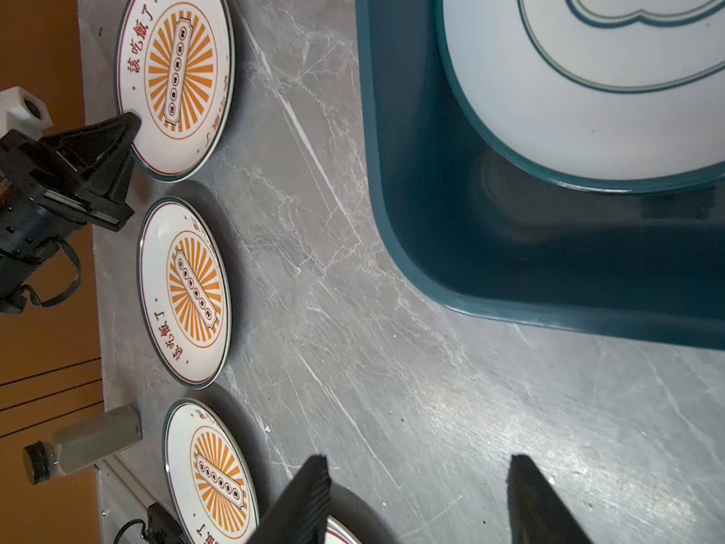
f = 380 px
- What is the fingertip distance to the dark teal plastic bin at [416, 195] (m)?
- The fingertips are 0.110 m from the dark teal plastic bin at [416, 195].
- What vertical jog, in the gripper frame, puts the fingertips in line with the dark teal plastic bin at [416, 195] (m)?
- The TCP, moving up or down in the gripper's frame to center on the dark teal plastic bin at [416, 195], needs to go 0.034 m up.
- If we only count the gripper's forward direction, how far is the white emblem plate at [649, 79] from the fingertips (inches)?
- 4.1 in.
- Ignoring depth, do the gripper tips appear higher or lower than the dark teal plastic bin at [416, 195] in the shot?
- The gripper tips are lower in the shot.
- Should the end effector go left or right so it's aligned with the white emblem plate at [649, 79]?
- Right.
